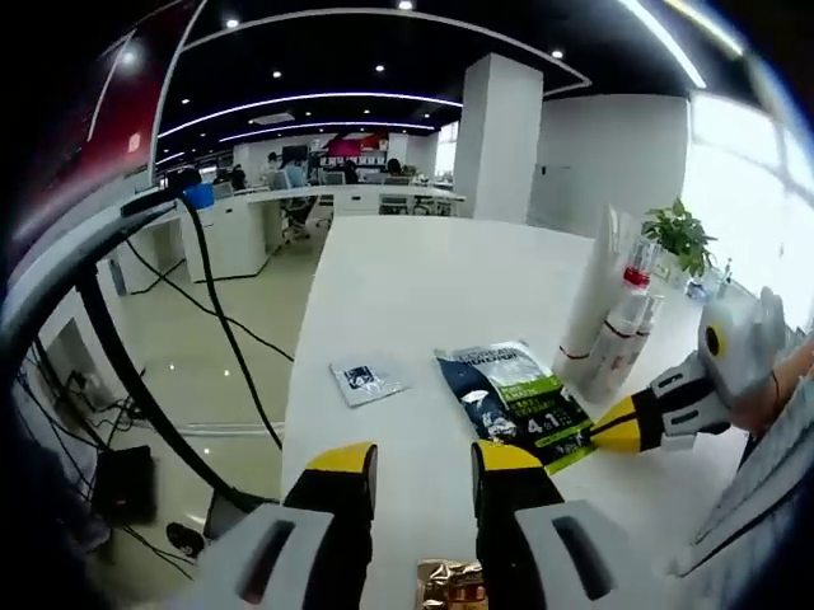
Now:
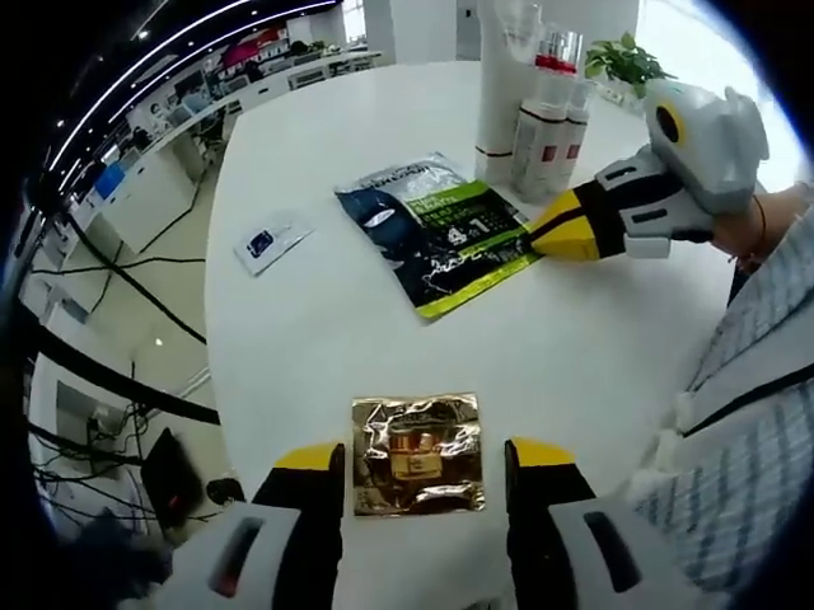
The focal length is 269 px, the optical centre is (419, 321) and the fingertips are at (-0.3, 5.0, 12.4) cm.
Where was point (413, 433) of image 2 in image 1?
[470, 587]
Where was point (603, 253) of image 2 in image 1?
[643, 447]
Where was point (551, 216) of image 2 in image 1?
[610, 419]
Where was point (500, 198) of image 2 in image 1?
[569, 395]
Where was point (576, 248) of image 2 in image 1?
[624, 443]
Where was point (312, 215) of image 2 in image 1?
[412, 370]
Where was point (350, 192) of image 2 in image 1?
[450, 361]
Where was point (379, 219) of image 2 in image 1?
[474, 397]
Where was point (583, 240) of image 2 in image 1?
[630, 439]
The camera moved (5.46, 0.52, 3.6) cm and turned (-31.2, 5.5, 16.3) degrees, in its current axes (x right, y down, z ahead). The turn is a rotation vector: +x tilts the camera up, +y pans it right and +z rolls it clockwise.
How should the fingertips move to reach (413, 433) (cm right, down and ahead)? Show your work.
Same point in image 1: (470, 587)
Lens distortion: too large to triangulate
Depth by eye ≈ 12.0 cm
Right of the camera ≈ -0.3 cm
Down from the camera ≈ 5.3 cm
From the fingertips = (right, down, depth) - fingertips = (-0.3, 5.3, 12.0) - (-0.3, 5.0, 12.4) = (0.0, 0.3, -0.4) cm
Between the fingers? yes
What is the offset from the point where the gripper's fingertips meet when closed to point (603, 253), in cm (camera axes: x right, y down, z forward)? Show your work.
Same point in image 1: (643, 447)
Lens distortion: too large to triangulate
Depth by eye ≈ 14.1 cm
Right of the camera ≈ 12.0 cm
Down from the camera ≈ -4.4 cm
From the fingertips = (right, down, depth) - fingertips = (12.0, -4.4, 14.1) - (-0.3, 5.0, 12.4) = (12.3, -9.4, 1.7) cm
Between the fingers? no
